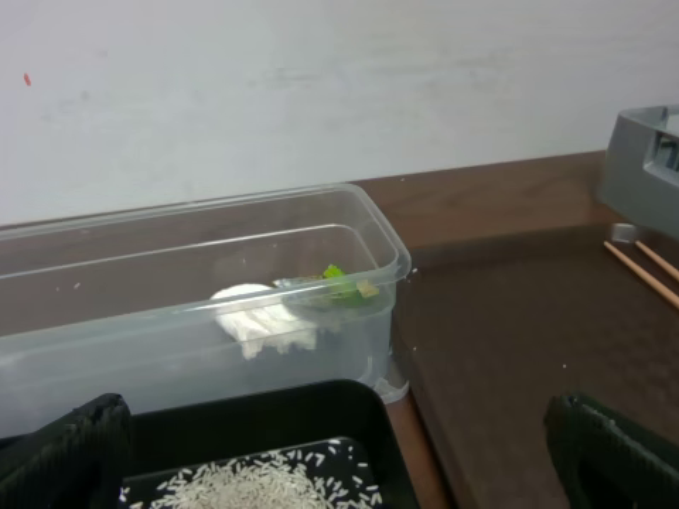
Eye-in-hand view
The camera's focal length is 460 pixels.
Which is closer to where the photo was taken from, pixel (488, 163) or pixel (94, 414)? Pixel (94, 414)
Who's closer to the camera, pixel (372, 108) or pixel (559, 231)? Pixel (559, 231)
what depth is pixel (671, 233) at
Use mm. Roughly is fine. 445 millimeters
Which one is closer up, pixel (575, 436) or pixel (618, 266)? Pixel (575, 436)
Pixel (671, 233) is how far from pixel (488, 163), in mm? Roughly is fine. 259 millimeters
